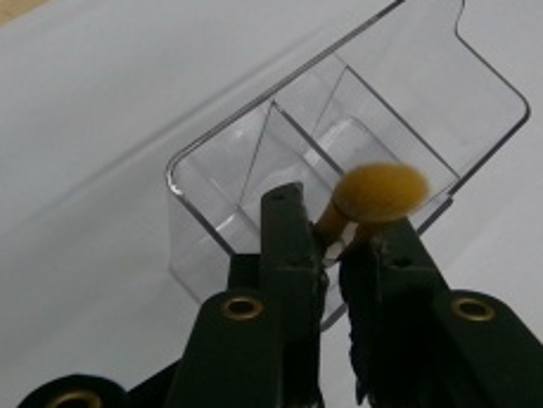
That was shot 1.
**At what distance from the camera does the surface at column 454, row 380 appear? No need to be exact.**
In this image, the depth of the surface at column 454, row 380 is roughly 6 cm.

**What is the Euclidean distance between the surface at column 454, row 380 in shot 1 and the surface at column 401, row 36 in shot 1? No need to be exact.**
A straight line from the surface at column 454, row 380 in shot 1 to the surface at column 401, row 36 in shot 1 would be 16 cm long.

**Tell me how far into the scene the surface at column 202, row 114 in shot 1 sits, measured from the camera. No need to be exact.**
By my estimate, the surface at column 202, row 114 in shot 1 is 26 cm from the camera.

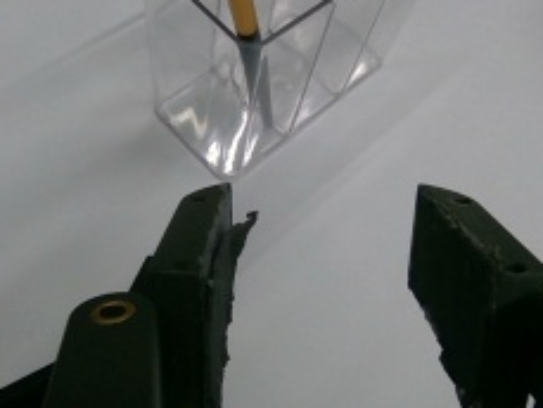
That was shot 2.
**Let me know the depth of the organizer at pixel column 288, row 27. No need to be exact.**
The image puts the organizer at pixel column 288, row 27 at a depth of 17 cm.

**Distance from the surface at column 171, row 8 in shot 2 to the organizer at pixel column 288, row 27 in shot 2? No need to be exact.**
The distance separating the organizer at pixel column 288, row 27 in shot 2 and the surface at column 171, row 8 in shot 2 is roughly 4 cm.

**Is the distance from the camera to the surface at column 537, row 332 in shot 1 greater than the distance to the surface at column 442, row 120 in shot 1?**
Yes.

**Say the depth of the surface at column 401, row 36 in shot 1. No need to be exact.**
From the lens, the surface at column 401, row 36 in shot 1 is about 20 cm away.

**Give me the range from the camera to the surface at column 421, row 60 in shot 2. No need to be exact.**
By my estimate, the surface at column 421, row 60 in shot 2 is 31 cm from the camera.

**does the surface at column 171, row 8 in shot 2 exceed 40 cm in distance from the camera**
No.

